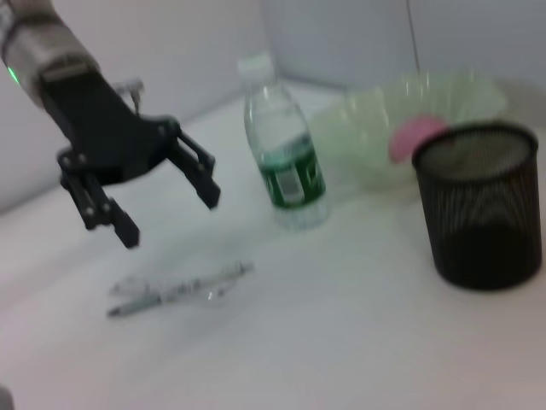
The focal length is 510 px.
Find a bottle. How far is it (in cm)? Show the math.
Location: (275, 124)
Endpoints: (253, 57), (308, 228)
Size in the image = √((308 - 253)² + (228 - 57)²) = 180 px
True size ≈ 17.7 cm
Depth = focal length × true size / size in the image = 510 × 17.7 / 180 = 50.1 cm
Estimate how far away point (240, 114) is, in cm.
90.4
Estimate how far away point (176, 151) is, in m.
0.42
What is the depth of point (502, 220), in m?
0.35
